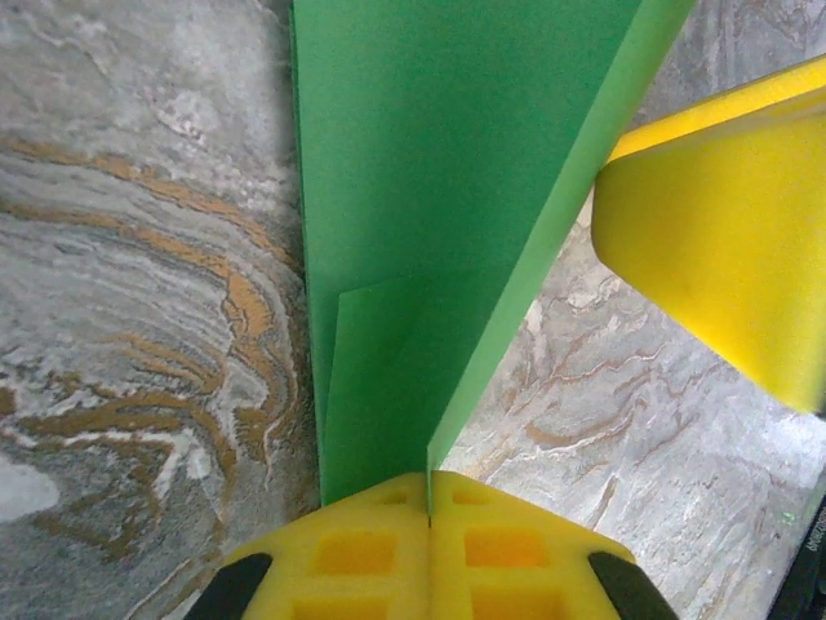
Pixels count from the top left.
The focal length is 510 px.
How far is the fingertip position from the green sheet at (460, 122)?
Options: 6.6 cm | 1.1 cm | 3.6 cm | 1.9 cm
6.6 cm
